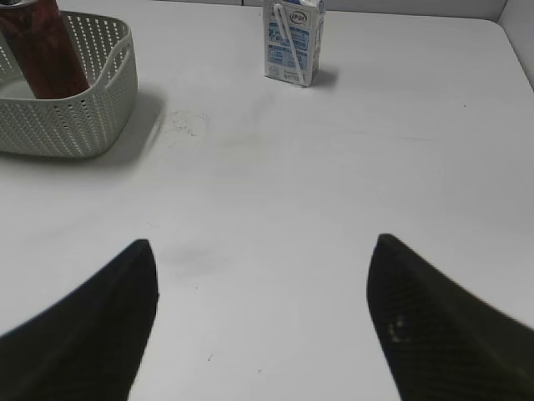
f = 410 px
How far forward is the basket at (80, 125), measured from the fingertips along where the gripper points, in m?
About 0.271 m

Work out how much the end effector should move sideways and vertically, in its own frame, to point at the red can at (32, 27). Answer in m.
Left 0.195 m and up 0.050 m

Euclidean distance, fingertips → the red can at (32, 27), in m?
About 0.349 m

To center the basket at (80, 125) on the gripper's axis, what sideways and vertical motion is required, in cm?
Left 16.4 cm and down 3.3 cm

